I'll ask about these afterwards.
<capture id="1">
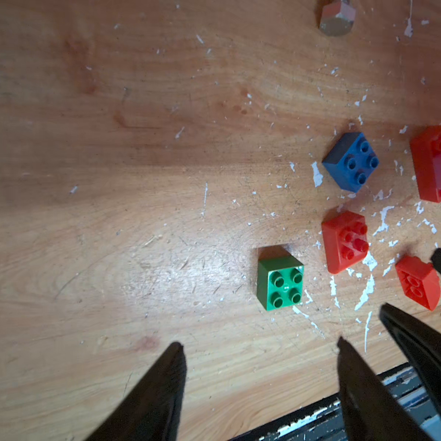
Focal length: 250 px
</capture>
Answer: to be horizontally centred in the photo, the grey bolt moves left.
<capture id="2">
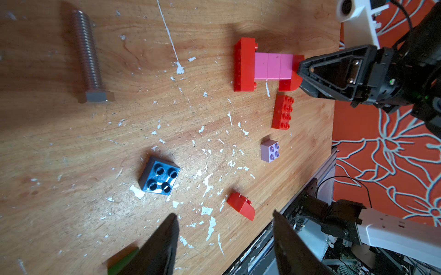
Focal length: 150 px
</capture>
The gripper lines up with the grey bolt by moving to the left.
